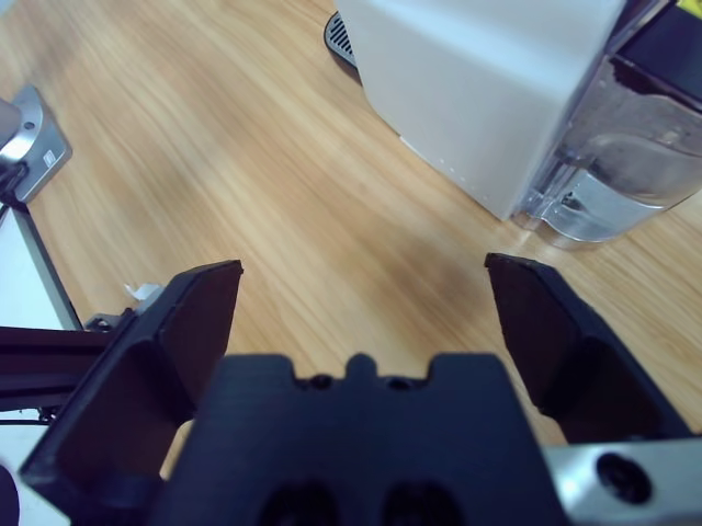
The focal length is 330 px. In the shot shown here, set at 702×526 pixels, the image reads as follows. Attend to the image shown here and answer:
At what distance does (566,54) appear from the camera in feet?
0.399

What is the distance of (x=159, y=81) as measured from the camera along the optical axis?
1.321ft

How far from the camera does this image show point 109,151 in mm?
400

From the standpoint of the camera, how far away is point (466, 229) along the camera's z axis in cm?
27.8

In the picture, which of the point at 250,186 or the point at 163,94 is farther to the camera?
the point at 163,94

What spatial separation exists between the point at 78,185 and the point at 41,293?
0.139 metres

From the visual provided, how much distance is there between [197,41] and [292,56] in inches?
5.60

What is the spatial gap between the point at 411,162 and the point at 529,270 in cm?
22.7

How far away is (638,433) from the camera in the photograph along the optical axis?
6.4 cm

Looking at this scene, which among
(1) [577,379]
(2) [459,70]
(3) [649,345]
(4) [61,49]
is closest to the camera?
(1) [577,379]

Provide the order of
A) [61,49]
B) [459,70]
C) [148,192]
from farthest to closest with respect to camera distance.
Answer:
1. [61,49]
2. [148,192]
3. [459,70]

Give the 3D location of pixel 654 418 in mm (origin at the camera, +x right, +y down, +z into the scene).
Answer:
(56, 27, 61)

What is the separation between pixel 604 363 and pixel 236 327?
0.295 meters

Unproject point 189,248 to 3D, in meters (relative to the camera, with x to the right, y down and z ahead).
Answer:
(-0.180, -0.032, 0.342)

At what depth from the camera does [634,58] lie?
0.108 metres

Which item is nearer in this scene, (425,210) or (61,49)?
(425,210)

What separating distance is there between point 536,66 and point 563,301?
10.8 centimetres

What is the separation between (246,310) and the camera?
12.28 inches

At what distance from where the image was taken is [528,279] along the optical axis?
0.100 metres

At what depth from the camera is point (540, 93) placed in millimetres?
141

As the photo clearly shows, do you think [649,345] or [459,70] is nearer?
[459,70]

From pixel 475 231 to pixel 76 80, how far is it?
58.1 cm

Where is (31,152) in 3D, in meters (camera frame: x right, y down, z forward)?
(-0.439, -0.168, 0.419)
